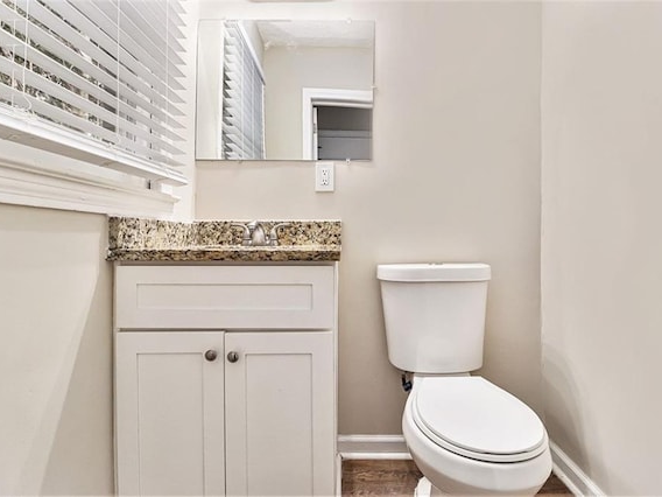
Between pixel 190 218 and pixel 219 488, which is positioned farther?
pixel 190 218

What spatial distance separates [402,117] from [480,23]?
0.48 metres

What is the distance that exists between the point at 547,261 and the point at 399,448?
36.7 inches

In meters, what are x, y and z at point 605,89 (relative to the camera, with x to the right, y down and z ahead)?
(0.83, -0.48, 1.12)

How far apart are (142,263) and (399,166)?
38.4 inches

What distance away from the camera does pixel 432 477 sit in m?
0.88

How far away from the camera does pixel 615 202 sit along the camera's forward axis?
1059 millimetres

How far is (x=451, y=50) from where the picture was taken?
1488 mm

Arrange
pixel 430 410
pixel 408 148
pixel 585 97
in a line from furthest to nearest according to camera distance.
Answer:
pixel 408 148 > pixel 585 97 > pixel 430 410

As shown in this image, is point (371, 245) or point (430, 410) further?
point (371, 245)

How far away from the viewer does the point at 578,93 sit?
1251 mm

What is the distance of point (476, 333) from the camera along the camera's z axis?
1332mm

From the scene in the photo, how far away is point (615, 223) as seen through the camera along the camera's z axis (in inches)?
41.7

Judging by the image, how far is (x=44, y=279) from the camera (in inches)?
33.0

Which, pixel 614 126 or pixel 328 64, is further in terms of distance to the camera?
pixel 328 64

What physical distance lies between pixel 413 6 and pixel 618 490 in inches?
69.9

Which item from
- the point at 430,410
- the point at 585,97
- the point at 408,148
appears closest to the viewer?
the point at 430,410

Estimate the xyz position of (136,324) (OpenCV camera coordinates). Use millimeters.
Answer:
(-522, 206, 1032)

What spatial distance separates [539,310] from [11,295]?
1.64m

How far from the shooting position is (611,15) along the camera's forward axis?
43.1 inches

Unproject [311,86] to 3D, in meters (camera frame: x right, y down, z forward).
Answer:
(-0.08, -0.65, 1.52)

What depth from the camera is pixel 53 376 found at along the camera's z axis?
87 centimetres

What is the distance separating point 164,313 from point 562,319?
4.34 feet
